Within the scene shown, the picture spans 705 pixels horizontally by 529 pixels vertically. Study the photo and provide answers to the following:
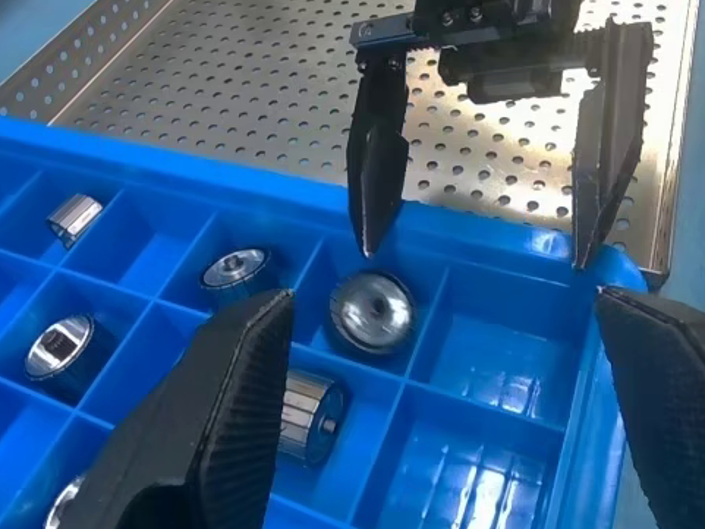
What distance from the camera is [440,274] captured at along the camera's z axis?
23.3 centimetres

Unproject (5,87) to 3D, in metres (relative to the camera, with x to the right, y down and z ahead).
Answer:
(-0.223, -0.114, 0.373)

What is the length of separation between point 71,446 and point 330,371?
99 mm

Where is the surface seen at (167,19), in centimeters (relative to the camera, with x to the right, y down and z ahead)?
(-15.0, -19.9, 46.7)

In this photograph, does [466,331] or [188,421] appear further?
[466,331]

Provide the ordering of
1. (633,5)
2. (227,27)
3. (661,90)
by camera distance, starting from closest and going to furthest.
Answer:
(661,90), (633,5), (227,27)

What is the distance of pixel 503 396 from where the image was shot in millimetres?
225

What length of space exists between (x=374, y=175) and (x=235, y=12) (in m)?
0.313

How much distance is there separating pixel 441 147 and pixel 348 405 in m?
0.170

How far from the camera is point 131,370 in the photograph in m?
0.235

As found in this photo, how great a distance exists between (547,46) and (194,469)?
0.582 feet

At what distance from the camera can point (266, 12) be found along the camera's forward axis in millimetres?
447

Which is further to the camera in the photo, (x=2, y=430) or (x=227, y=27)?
(x=227, y=27)

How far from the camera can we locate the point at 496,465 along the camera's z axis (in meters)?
0.212

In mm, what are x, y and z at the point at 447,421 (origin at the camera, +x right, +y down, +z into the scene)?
(36, 59, 214)

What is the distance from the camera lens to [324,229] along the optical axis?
245 mm

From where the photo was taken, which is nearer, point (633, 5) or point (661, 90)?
point (661, 90)

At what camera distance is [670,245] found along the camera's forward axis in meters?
0.241

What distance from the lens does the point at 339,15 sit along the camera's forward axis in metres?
0.427

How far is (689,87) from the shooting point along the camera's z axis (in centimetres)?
31.4

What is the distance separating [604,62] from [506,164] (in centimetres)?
14.1

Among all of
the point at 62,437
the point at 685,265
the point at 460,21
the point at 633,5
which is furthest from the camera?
the point at 633,5

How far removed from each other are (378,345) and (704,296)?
0.465 feet
